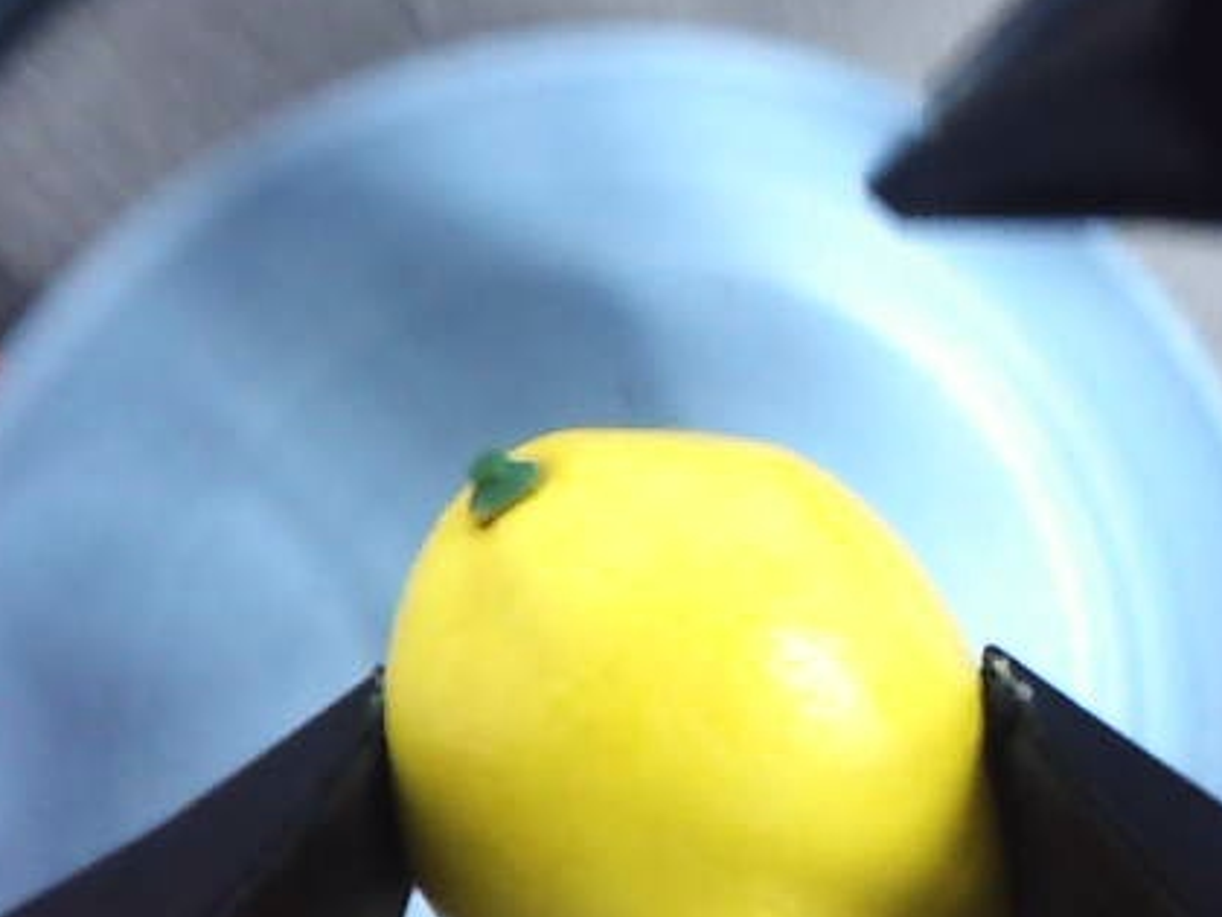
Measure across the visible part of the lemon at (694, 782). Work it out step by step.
Real size ≈ 4.9 cm
Endpoints: (405, 818), (979, 748)
Apparent size = √((979 - 405)² + (818 - 748)²) = 578 px
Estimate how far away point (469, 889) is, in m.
0.108
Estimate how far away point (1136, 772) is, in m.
0.103
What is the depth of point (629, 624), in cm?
10.1
